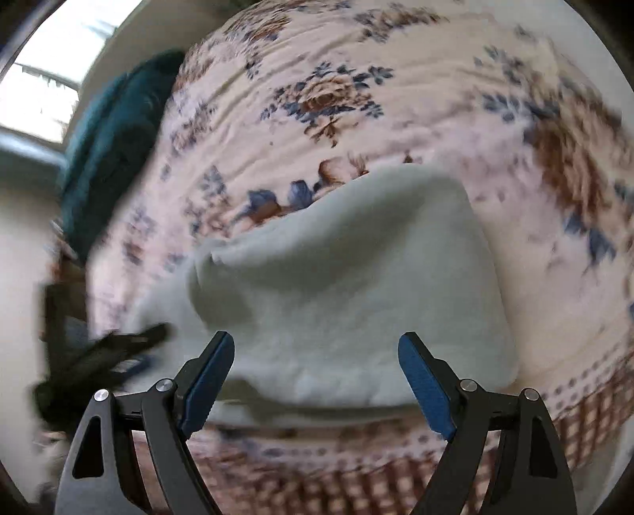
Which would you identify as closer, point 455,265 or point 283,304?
point 455,265

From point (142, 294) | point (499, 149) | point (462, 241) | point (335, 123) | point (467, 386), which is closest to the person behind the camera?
point (467, 386)

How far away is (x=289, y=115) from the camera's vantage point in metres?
0.362

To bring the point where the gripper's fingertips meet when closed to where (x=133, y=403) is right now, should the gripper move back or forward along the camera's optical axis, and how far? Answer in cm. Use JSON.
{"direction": "back", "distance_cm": 6.8}

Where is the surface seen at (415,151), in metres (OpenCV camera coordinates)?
(0.128, -0.147, 0.265)

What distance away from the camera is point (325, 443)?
0.807ft

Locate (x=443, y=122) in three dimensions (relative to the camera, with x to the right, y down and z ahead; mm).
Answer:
(173, -195, 250)

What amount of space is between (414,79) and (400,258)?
0.304 m

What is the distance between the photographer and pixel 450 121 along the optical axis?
24.6 centimetres

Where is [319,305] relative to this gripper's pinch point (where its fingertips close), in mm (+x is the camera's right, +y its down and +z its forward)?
(4, -5, 82)

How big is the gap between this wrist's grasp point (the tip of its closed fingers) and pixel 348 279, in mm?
82

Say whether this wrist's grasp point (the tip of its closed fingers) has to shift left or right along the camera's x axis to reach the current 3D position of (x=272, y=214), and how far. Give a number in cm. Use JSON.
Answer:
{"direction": "left", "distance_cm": 6.1}

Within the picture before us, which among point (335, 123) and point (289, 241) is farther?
point (335, 123)

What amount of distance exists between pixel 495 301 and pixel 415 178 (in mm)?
116

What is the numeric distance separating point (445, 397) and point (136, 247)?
69.7cm

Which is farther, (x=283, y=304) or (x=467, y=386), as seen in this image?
(x=283, y=304)

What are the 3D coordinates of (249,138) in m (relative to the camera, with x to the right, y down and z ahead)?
(-0.117, -0.235, 0.388)

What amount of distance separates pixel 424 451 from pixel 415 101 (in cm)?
44.5

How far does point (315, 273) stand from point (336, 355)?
7.4 centimetres

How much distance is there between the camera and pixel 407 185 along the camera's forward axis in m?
0.171

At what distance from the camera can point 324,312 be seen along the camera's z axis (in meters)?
0.210

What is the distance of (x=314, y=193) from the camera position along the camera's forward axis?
1.046ft

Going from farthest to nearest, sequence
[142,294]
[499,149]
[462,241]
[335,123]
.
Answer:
1. [142,294]
2. [335,123]
3. [499,149]
4. [462,241]

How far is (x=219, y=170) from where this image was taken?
16.00 inches

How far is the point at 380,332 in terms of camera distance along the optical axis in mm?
191

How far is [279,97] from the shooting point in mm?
377

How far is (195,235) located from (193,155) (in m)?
0.212
